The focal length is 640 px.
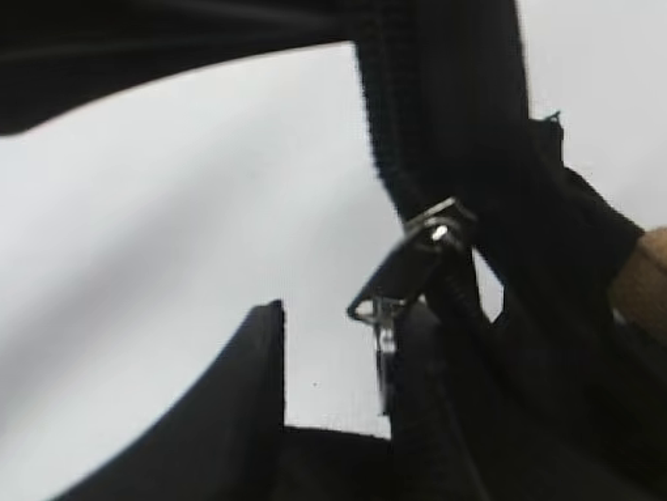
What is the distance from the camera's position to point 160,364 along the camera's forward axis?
1.156ft

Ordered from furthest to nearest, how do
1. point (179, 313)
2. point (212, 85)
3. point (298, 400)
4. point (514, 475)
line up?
point (212, 85)
point (179, 313)
point (298, 400)
point (514, 475)

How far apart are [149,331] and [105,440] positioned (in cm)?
5.9

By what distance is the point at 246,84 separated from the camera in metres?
0.42

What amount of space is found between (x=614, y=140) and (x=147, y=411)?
0.919ft

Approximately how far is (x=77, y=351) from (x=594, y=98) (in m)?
0.32

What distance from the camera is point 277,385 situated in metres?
0.11

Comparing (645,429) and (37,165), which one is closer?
(645,429)

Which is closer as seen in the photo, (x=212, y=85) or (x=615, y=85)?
(x=615, y=85)

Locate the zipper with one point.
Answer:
(410, 274)

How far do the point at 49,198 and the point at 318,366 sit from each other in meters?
0.22

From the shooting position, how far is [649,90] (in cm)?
33.6

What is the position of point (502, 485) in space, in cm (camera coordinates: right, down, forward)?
(1.7, 2.4, 6.7)

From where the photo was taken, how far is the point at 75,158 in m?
0.43

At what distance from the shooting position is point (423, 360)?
3.75 inches

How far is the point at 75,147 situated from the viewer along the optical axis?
43.7 cm

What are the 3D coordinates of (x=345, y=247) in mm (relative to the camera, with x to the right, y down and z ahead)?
(7, -1, 349)

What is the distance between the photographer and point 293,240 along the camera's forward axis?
361mm
